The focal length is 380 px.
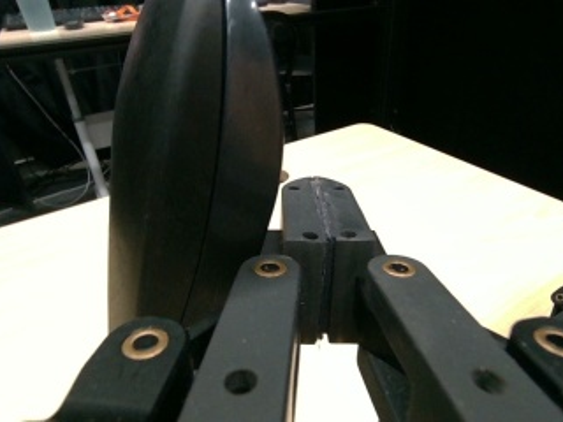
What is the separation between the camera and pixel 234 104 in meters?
0.076

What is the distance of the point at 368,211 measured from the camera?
0.455m

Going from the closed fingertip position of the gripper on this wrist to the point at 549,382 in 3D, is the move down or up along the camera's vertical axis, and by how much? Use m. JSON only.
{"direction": "down", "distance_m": 0.021}

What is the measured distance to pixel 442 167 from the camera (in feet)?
1.774

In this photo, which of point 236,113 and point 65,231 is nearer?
point 236,113

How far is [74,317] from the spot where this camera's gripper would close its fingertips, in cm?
31.2

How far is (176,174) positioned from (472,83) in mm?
1231

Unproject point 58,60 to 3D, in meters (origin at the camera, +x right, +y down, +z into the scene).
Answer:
(-0.815, -0.551, 1.401)

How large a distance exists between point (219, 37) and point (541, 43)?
109.6 cm

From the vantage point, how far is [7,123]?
5.865 ft

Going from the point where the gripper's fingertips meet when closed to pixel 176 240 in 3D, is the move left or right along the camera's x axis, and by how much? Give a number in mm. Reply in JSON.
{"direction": "left", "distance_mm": 34}

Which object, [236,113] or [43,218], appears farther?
[43,218]

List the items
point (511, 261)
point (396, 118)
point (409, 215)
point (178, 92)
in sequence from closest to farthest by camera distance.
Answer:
point (178, 92), point (511, 261), point (409, 215), point (396, 118)

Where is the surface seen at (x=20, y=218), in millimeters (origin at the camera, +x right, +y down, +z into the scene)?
(-1095, 33, 1605)

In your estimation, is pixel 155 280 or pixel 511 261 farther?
pixel 511 261

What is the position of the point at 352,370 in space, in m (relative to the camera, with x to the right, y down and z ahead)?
(0.053, 0.118, 0.280)

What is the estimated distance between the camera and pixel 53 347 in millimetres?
311

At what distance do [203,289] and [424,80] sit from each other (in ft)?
4.480

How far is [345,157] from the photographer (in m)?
0.585

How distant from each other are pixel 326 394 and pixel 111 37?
114.6cm

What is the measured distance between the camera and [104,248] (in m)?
0.418

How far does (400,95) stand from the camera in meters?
1.398

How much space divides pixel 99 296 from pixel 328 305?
0.332 m

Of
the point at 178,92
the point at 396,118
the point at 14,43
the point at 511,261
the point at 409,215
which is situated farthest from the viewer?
the point at 396,118

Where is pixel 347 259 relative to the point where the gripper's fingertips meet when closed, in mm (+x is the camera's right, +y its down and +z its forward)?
(3, 8, -29)

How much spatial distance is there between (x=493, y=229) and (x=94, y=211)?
0.475m

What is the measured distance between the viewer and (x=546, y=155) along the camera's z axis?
0.957m
